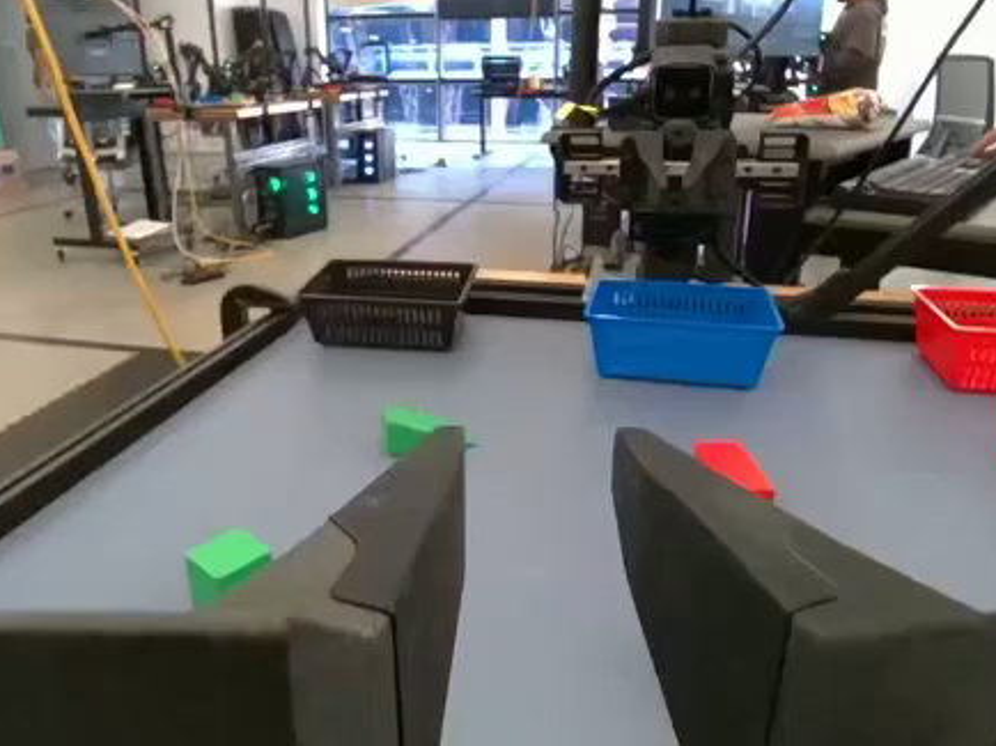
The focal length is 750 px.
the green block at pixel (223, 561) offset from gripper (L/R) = left 12.7 cm
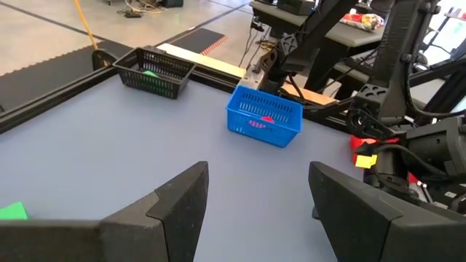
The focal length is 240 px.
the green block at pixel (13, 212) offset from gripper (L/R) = left 24.8 cm
